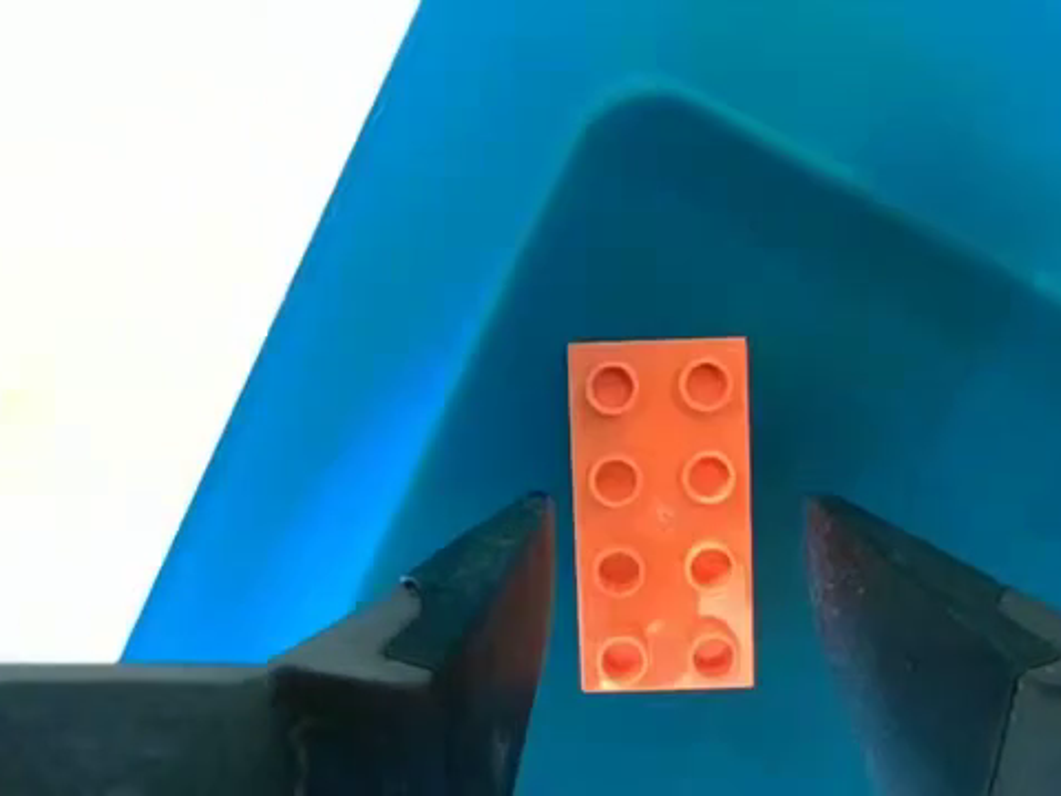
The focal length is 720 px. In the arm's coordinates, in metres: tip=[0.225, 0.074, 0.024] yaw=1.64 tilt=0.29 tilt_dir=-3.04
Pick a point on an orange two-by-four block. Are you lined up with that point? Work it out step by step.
Orange two-by-four block: pixel (657, 399)
Going straight down, the gripper lands at: (688, 520)
Error right in the image ≈ -0.005 m
Error up in the image ≈ 0.019 m
Image right, in the arm's axes = (cos(yaw), sin(yaw)) = (cos(1.64), sin(1.64)) = (-0.069, 0.998)
Image up, in the arm's axes = (-sin(yaw), cos(yaw)) = (-0.998, -0.069)
Move = error right · image right + error up · image up = -0.005 · (-0.069, 0.998) + 0.019 · (-0.998, -0.069) = (-0.019, -0.006) m
Goal = tip + move = (0.225, 0.074) + (-0.019, -0.006) = (0.206, 0.068) m
Length of the move = √((-0.019)² + (-0.006)²) = 0.01992 m
Lined up (within 0.02 m)? 0.01992 < 0.02, so yes
